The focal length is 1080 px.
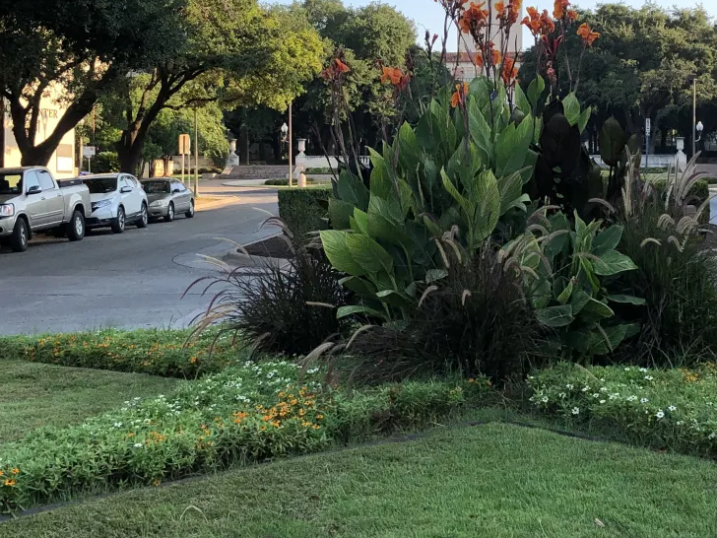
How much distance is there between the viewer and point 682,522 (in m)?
4.40

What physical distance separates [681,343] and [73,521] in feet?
14.3

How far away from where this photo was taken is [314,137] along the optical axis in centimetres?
825

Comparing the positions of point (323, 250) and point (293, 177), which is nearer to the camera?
point (323, 250)

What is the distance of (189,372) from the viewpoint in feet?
26.9

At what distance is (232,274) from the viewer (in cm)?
874

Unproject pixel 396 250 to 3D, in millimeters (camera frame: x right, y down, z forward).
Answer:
(264, -128, 7381)

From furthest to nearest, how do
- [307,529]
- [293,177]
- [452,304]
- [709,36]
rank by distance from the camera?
[709,36] → [293,177] → [452,304] → [307,529]

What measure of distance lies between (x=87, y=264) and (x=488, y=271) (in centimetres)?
1444

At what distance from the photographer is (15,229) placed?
77.8ft

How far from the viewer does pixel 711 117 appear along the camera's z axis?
76455 mm

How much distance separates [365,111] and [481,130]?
5.77 feet

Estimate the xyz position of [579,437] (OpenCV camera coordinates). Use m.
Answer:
(1.19, 0.90, 5.77)

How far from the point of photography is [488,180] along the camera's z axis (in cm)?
697

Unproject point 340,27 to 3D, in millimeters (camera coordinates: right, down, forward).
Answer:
(-1229, -16763, 74447)

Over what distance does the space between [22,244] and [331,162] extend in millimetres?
16847

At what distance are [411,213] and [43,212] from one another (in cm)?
1969

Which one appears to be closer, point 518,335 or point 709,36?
point 518,335

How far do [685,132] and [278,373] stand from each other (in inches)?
2945

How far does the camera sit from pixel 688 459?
5.26 meters

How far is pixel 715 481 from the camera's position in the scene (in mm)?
4921

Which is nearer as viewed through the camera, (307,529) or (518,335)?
(307,529)

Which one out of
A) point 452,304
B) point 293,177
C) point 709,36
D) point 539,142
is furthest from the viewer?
point 709,36
